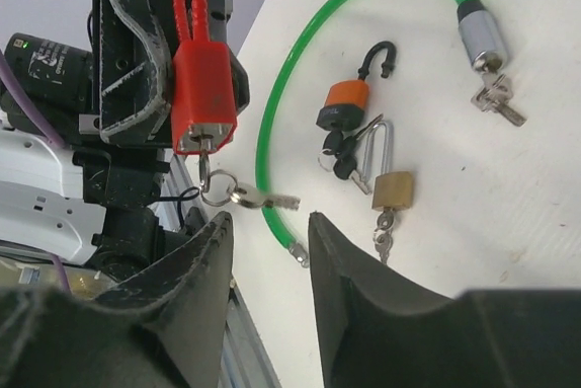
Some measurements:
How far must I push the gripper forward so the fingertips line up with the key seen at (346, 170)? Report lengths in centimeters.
13.7
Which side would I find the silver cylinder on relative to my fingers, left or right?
right
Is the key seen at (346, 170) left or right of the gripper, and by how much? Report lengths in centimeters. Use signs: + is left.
-6.3
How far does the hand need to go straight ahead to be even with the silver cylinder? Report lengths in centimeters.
13.6
